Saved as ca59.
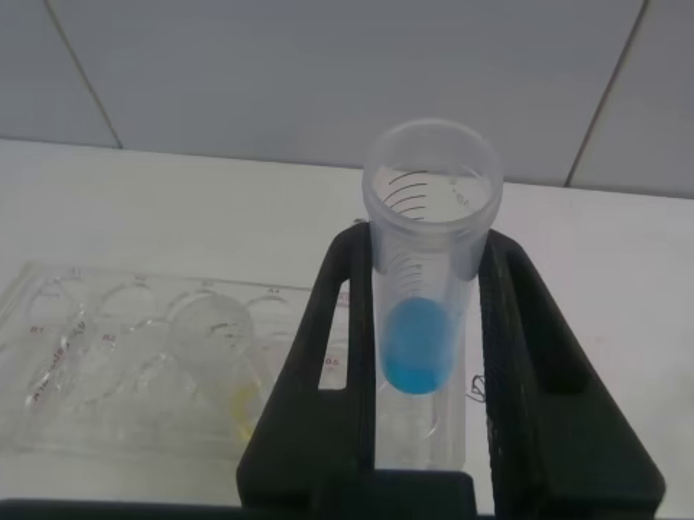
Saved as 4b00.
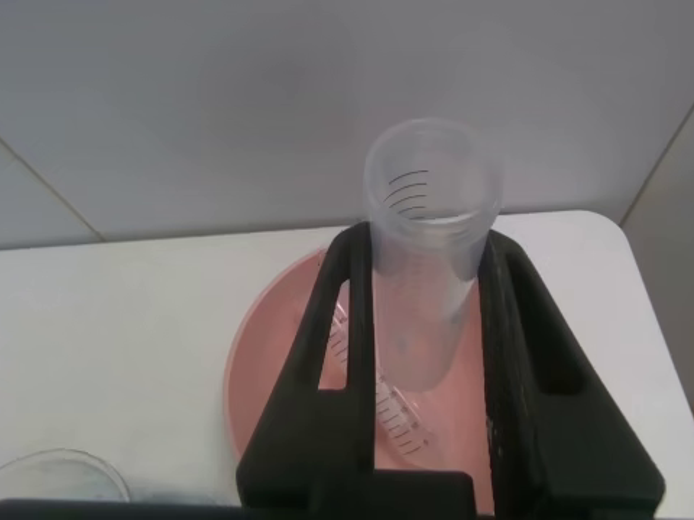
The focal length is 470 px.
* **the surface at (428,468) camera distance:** 24.3 centimeters
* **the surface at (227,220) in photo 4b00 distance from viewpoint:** 35.1 centimeters
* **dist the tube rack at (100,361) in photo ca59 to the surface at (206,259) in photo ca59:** 9.8 centimeters
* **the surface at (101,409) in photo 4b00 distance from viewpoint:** 30.0 centimeters
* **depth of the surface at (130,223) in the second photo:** 35.5 centimeters
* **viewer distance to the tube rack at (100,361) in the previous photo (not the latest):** 29.6 centimeters
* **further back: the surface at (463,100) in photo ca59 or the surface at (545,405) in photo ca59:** the surface at (463,100) in photo ca59
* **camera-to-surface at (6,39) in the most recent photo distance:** 23.4 centimeters
